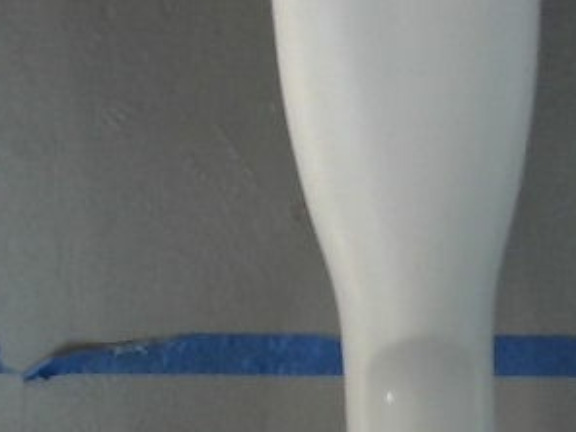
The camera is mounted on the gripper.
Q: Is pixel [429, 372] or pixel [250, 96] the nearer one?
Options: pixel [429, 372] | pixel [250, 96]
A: pixel [429, 372]
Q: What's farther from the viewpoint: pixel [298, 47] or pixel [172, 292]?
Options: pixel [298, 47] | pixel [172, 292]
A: pixel [172, 292]
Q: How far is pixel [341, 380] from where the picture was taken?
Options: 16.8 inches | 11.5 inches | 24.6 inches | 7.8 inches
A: 7.8 inches
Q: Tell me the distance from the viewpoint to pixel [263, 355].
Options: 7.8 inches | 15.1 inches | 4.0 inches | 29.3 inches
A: 7.8 inches
